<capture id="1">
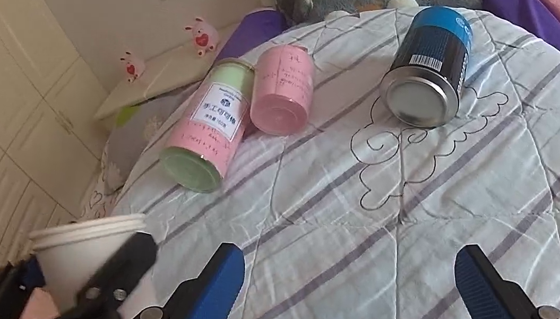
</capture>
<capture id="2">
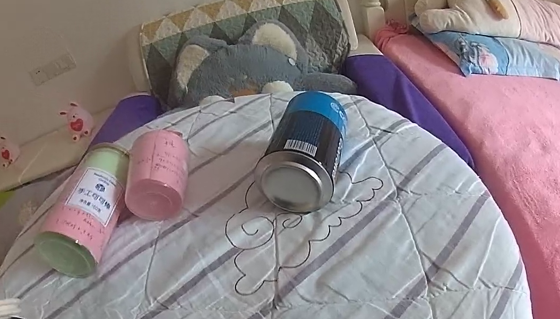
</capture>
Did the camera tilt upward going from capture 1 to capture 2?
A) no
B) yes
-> B
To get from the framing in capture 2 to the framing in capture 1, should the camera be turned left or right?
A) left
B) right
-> A
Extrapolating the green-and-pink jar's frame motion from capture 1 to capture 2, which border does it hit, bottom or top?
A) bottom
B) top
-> A
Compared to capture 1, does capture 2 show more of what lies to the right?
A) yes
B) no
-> A
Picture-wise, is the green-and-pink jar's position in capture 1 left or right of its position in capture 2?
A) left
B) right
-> B
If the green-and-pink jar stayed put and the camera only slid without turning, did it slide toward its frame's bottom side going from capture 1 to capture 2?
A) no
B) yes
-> A
